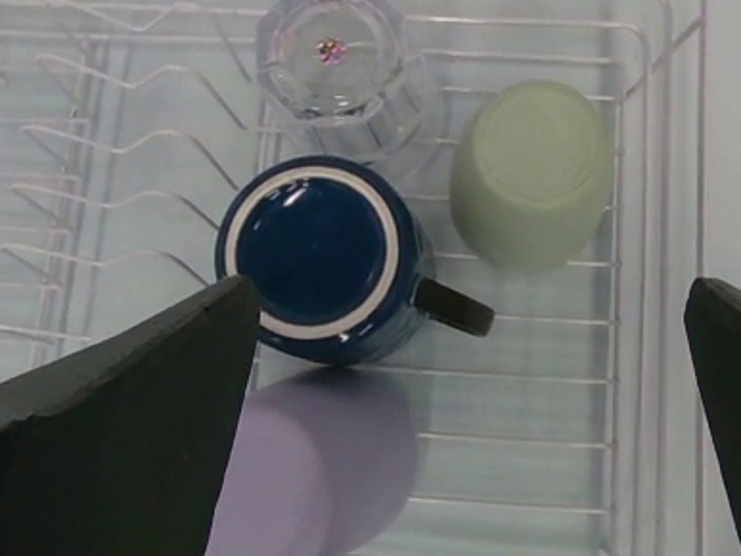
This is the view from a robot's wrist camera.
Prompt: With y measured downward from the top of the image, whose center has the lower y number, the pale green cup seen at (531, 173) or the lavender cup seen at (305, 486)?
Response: The pale green cup

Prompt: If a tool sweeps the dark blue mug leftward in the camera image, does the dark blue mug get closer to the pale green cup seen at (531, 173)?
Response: No

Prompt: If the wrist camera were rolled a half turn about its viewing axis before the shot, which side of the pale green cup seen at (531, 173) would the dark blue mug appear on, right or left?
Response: Right

